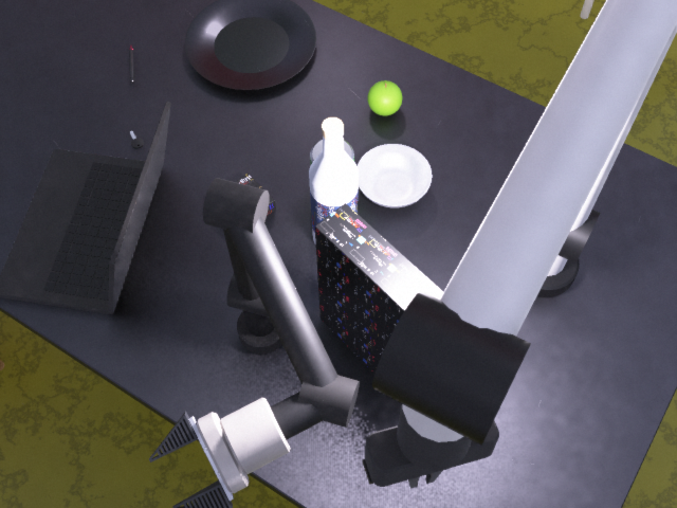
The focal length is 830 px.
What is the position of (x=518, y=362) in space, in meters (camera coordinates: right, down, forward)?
(0.129, 0.078, 0.595)

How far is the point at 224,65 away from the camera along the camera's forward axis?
5.319 ft

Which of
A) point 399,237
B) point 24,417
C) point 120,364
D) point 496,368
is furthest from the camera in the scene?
point 24,417

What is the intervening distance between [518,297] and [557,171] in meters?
0.111

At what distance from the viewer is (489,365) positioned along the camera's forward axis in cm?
59.4

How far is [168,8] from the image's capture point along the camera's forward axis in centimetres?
170.3

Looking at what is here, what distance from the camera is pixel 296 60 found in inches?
63.53

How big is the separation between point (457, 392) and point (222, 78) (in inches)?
44.43

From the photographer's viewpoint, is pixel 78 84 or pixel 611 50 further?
pixel 78 84

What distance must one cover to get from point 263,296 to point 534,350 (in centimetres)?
52.2

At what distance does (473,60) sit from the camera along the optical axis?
266.2 cm

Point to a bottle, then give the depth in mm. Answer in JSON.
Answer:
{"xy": [332, 175], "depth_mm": 1232}

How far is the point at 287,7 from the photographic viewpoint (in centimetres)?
168.2

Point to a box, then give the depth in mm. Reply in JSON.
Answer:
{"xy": [363, 283], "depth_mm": 1091}

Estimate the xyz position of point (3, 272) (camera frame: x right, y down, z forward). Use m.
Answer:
(-0.560, 0.031, 1.387)

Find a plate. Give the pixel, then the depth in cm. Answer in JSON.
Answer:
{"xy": [250, 42], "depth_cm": 165.0}

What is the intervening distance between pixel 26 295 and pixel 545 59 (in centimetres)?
188.2

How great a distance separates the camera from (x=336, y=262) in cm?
112.3

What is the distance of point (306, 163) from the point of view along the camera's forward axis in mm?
1508

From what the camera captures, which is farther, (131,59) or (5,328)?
(5,328)

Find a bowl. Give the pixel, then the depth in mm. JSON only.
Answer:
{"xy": [394, 175], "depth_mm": 1489}
